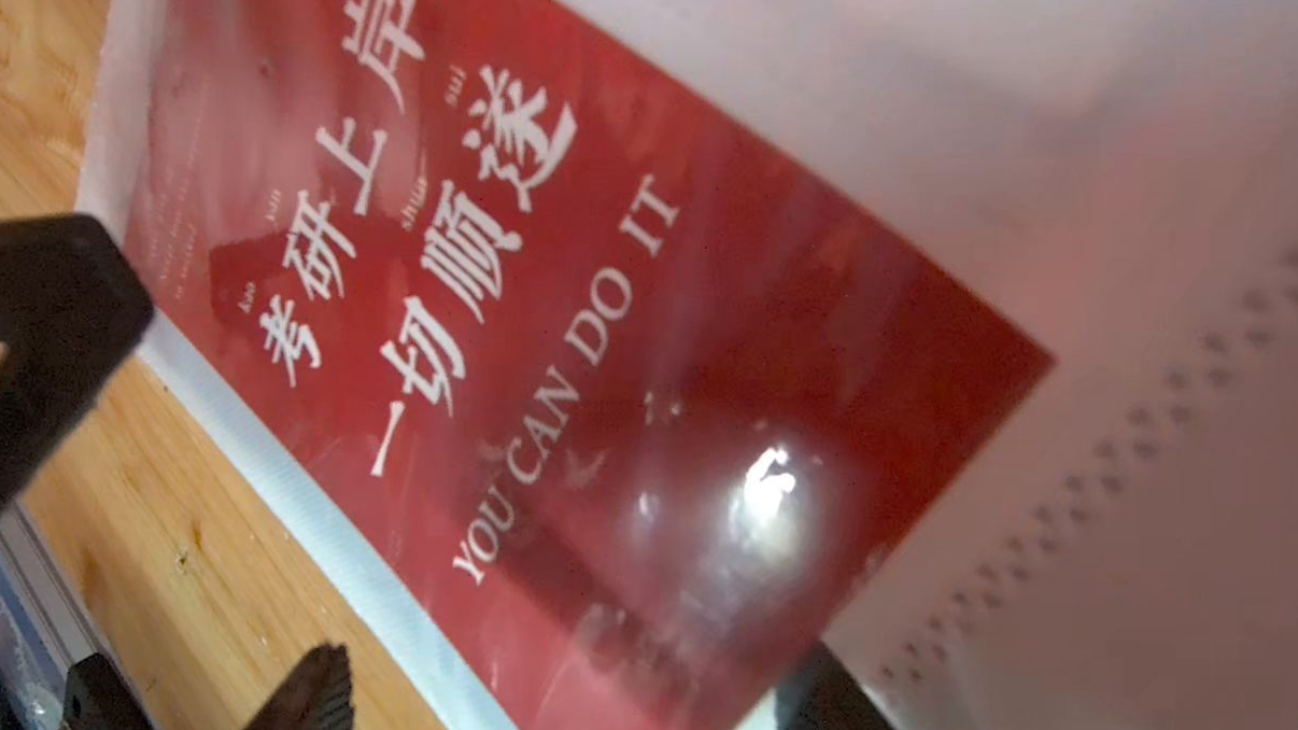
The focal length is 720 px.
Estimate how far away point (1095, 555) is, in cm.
8.3
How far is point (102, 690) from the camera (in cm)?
26.2
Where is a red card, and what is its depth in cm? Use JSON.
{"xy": [622, 379], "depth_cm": 10.9}
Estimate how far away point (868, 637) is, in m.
0.10
